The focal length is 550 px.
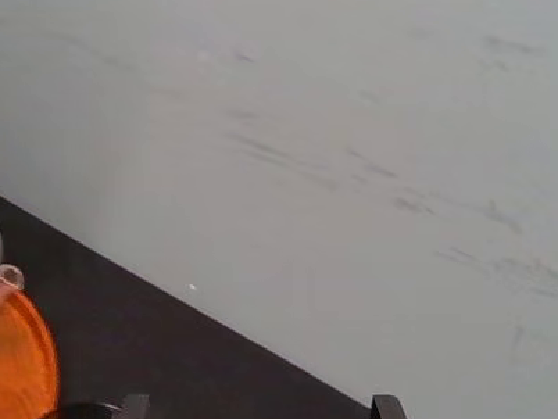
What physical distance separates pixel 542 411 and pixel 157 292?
12.73 inches

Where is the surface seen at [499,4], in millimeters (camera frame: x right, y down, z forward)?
(140, -131, 369)

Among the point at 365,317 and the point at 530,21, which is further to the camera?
the point at 365,317

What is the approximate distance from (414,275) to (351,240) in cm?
5.4

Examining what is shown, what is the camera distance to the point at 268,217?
0.452 meters

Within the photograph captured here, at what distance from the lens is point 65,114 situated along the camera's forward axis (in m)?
0.512

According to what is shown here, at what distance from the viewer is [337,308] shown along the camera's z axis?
44.4 cm

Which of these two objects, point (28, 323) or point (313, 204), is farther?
point (313, 204)

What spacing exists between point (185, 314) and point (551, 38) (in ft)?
1.117

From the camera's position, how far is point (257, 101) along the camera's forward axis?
1.441ft

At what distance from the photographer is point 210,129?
1.504 feet

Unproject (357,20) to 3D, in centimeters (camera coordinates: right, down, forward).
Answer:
(5.5, -13.4, 40.2)

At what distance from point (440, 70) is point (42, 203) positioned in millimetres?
394

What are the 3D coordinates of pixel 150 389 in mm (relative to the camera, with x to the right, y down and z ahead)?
(-91, 127, 374)

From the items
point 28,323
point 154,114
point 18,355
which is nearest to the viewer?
point 18,355

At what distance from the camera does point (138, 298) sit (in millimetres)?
468

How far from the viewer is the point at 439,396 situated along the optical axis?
42.4 centimetres

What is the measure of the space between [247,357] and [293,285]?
0.232ft

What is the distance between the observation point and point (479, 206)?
392 millimetres

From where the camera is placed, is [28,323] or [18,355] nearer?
[18,355]

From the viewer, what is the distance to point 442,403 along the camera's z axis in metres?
0.424

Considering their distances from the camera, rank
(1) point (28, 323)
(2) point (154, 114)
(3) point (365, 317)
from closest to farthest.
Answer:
(1) point (28, 323) → (3) point (365, 317) → (2) point (154, 114)

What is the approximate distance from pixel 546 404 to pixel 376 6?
309 mm
